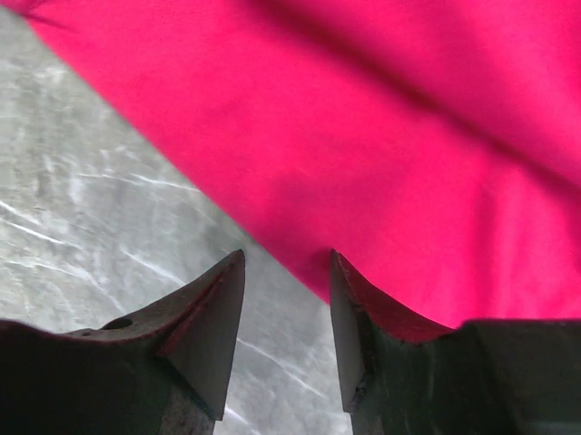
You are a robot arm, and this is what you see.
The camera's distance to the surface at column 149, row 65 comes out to 111 mm.
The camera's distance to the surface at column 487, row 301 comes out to 164 mm.
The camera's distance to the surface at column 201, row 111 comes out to 119 mm.
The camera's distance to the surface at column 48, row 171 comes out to 130 mm.
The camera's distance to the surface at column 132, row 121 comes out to 122 mm.
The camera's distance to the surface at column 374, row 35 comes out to 113 mm.
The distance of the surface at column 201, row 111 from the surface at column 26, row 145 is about 65 mm.
